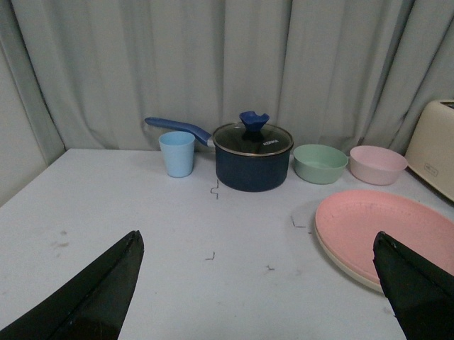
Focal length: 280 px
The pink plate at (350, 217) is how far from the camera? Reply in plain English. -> The estimated depth of the pink plate at (350, 217) from the camera is 501 mm.
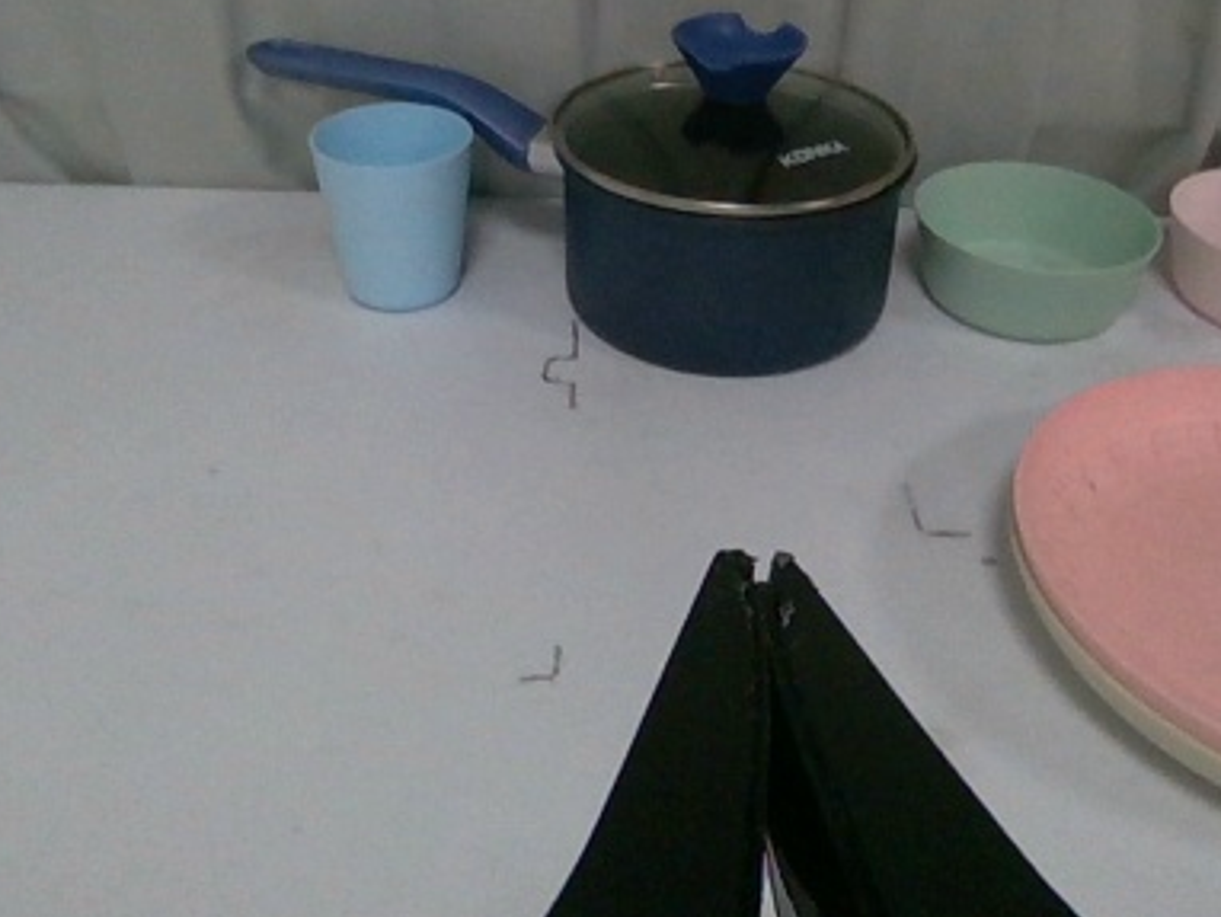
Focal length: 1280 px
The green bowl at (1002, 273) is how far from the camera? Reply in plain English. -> The estimated depth of the green bowl at (1002, 273) from the camera is 587 mm.
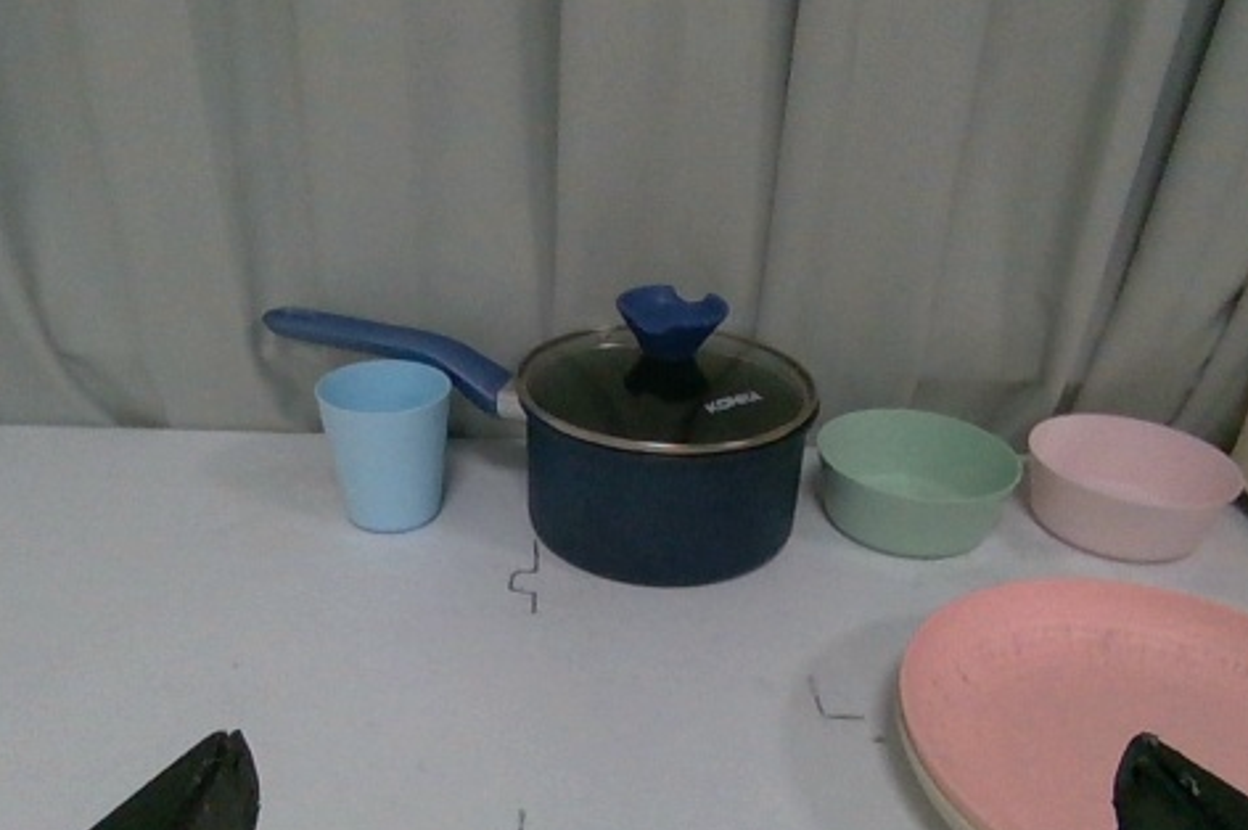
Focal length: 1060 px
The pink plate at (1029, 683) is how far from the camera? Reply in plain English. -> The estimated depth of the pink plate at (1029, 683) from the camera is 501 mm.
